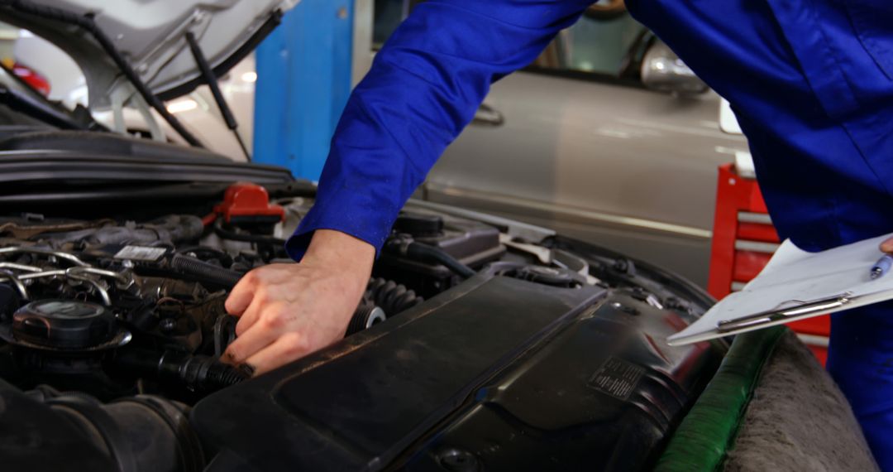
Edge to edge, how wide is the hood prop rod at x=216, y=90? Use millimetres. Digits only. 16
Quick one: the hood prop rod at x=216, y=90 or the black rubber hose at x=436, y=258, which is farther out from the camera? hood prop rod
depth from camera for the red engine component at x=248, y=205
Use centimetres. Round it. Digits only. 124
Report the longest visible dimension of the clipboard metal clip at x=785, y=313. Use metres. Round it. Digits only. 0.11
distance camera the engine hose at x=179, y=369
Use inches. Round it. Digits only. 29
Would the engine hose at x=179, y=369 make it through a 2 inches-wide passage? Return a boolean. true
